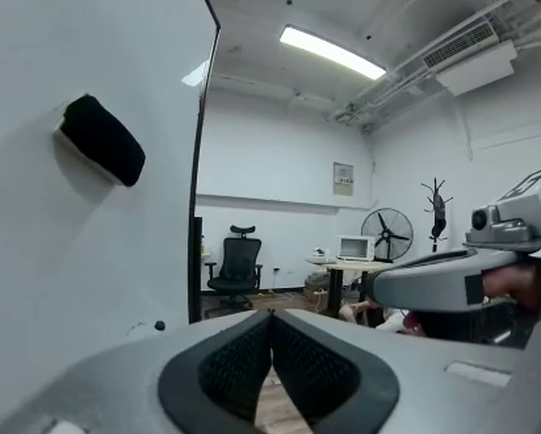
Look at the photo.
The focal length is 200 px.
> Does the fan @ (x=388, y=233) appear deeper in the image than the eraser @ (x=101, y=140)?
Yes
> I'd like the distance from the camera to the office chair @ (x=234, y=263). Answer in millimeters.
2478 millimeters
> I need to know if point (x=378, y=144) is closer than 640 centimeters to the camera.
Yes
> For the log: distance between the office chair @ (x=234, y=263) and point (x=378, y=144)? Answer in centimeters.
326.0 centimeters
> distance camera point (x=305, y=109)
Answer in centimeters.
305.4 centimeters
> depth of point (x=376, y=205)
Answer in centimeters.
333.7 centimeters
